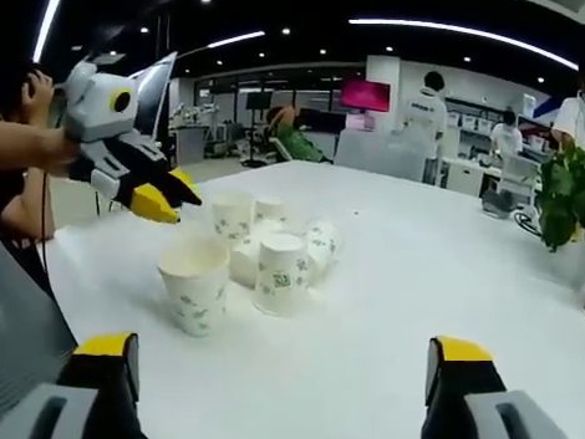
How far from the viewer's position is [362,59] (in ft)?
14.235

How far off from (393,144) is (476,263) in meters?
0.845

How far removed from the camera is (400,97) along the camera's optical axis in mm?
4243

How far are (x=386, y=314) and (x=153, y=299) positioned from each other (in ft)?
0.990

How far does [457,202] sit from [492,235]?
0.310m

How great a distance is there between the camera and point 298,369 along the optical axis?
22.6 centimetres

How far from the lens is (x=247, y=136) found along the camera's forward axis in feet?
16.297

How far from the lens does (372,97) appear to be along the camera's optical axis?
2.736m

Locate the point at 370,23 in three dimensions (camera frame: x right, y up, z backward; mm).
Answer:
(1111, 2693, -2756)

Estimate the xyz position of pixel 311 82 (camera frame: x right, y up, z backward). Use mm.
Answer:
(414, 2767, -4802)

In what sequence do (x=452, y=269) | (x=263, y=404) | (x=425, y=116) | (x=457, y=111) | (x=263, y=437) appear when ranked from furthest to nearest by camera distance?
(x=457, y=111) > (x=425, y=116) > (x=452, y=269) > (x=263, y=404) > (x=263, y=437)

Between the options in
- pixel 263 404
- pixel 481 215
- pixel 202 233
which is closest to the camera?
pixel 263 404

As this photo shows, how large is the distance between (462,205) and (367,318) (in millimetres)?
752

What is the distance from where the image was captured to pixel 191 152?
4.699 metres

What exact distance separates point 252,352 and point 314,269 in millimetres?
143

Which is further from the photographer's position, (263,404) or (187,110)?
(187,110)

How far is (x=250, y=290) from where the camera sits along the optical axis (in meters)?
0.343

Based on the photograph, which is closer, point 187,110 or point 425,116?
point 425,116

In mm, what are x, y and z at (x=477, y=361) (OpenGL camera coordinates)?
(69, -53, -69)

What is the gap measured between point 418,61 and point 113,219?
5325 millimetres

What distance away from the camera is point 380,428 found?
0.161 meters

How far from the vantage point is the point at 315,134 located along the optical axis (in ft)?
14.913

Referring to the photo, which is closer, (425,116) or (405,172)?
(405,172)
